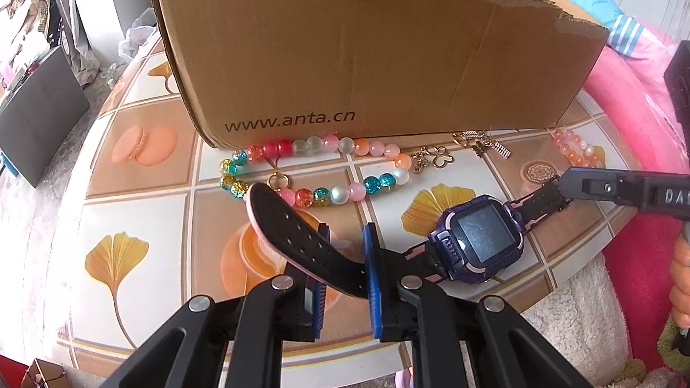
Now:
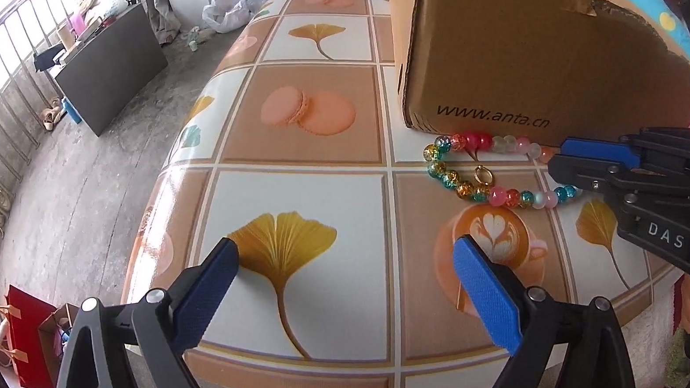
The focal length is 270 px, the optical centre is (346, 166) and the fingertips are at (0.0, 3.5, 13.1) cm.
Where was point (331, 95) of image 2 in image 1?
[163, 129]
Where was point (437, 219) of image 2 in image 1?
[227, 228]
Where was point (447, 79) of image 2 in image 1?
[218, 99]
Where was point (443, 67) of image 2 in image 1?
[209, 90]
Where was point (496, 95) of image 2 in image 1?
[273, 102]
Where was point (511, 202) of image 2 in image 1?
[301, 202]
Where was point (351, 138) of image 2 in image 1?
[168, 165]
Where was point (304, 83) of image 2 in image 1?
[147, 120]
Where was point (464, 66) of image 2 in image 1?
[225, 84]
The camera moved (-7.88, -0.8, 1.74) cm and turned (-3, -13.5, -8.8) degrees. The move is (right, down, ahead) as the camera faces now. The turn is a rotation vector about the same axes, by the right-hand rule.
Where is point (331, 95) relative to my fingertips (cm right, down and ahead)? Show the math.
Same point in image 1: (163, 129)
Lens distortion: too large to triangulate
Estimated depth: about 17.6 cm
Right of the camera = (x - centre x) * depth / focal length = (331 - 346) * 17.6 / 270 = -1.0 cm
Down from the camera = (y - centre y) * depth / focal length = (95 - 166) * 17.6 / 270 = -4.6 cm
From the fingertips = (right, down, depth) - fingertips = (-1.0, -4.6, 17.6) - (0.0, 3.5, 13.1) = (-1.0, -8.1, 4.5) cm
Between the fingers? no
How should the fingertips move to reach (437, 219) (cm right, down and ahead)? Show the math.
Same point in image 1: (227, 228)
Lens distortion: too large to triangulate
Estimated depth: about 12.4 cm
Right of the camera: about 4.4 cm
Down from the camera: about 2.6 cm
From the fingertips = (right, down, depth) - fingertips = (4.4, 2.6, 12.4) - (0.0, 3.5, 13.1) = (4.4, -0.9, -0.7) cm
Between the fingers? maybe
